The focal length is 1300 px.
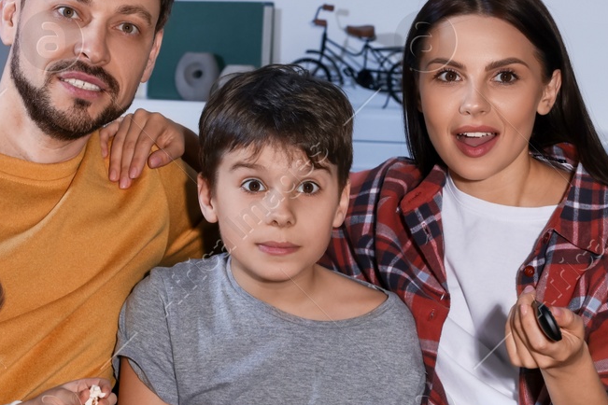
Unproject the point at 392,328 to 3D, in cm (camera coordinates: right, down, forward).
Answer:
(11, 16, 164)

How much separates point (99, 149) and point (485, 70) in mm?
530

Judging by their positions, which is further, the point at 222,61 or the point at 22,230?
the point at 222,61

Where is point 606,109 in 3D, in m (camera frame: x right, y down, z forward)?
(0.78, -0.24, 3.42)

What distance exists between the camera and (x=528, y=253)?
170 cm

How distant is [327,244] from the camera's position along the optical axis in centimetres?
165

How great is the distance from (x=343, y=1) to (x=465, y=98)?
1.81 metres

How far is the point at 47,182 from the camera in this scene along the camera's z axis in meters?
1.68

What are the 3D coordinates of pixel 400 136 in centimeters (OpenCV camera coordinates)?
(22, -15, 306)

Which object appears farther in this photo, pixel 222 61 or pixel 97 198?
pixel 222 61

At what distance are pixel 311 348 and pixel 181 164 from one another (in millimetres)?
384

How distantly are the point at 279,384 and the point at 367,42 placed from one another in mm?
1897

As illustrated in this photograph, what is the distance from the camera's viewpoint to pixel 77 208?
1681 mm

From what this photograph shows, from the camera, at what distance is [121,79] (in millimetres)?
1697

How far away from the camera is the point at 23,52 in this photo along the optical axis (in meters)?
1.70

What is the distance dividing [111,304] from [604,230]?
0.64m

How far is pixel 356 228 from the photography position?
1.80 metres

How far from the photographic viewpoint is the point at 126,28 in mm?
1717

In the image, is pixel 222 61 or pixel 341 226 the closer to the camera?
pixel 341 226

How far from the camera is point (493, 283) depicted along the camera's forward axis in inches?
67.2

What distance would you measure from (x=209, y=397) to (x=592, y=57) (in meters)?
2.09
